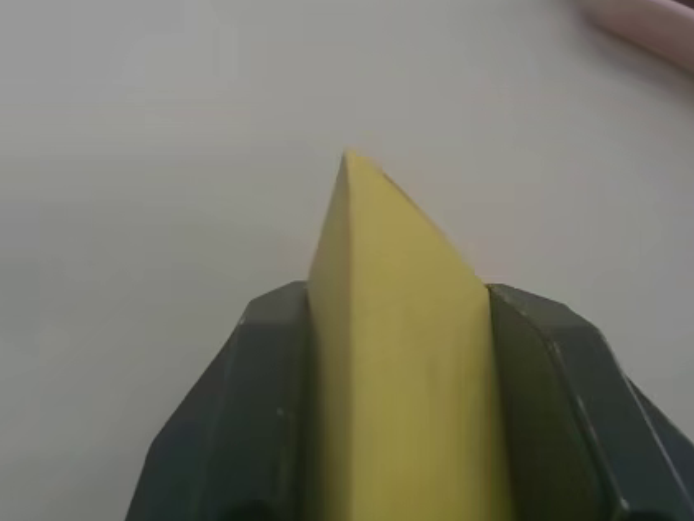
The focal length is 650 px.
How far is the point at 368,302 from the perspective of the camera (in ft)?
0.24

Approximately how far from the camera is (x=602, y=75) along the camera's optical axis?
0.15m

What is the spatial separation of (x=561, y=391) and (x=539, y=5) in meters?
0.13

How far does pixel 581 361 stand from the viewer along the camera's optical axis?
0.07 m

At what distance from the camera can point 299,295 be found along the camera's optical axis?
0.279ft

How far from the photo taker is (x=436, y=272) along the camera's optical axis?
0.08 meters

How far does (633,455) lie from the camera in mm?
58

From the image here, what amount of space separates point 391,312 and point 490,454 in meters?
0.02

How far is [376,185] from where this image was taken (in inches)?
3.45

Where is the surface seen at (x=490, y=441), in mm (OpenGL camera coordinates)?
(16, -21, -74)

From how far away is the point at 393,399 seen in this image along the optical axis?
0.07m

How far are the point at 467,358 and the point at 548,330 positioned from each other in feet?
0.04

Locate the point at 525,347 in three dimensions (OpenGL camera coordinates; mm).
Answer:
(20, -10, -74)

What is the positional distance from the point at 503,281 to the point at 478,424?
0.05 meters

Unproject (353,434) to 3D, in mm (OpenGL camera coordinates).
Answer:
(1, -17, -65)

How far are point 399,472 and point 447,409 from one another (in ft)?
0.03

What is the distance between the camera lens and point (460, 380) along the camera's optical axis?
2.97 inches
